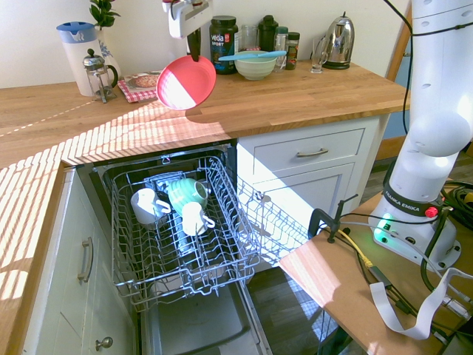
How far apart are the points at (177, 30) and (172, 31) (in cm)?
1.7
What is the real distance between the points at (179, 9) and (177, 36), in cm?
6.5
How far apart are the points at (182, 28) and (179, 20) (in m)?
0.026
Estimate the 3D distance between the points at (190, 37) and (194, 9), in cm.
7.7
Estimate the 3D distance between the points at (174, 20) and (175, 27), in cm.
1.7
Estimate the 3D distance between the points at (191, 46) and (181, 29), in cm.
10.8
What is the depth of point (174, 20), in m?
0.740
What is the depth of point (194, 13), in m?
0.794
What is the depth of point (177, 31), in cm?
75.6
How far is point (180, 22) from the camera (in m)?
0.746
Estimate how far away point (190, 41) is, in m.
0.852
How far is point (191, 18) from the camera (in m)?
0.784
